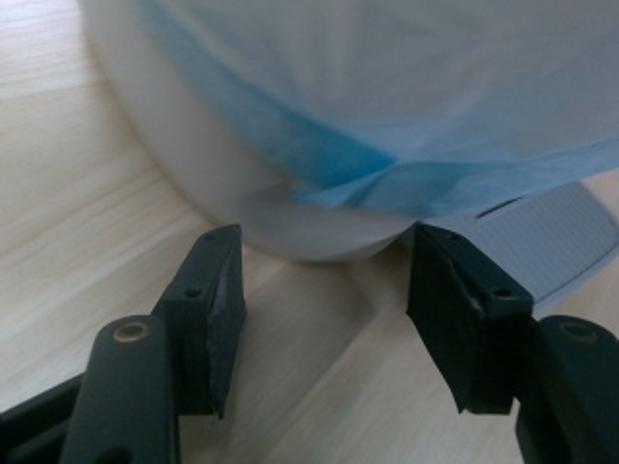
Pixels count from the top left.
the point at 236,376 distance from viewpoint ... 96 millimetres
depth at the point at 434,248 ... 93 millimetres
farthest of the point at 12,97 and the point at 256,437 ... The point at 12,97
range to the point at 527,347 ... 74 millimetres
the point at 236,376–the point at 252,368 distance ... 4 millimetres
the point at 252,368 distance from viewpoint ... 97 millimetres
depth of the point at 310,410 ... 111 millimetres
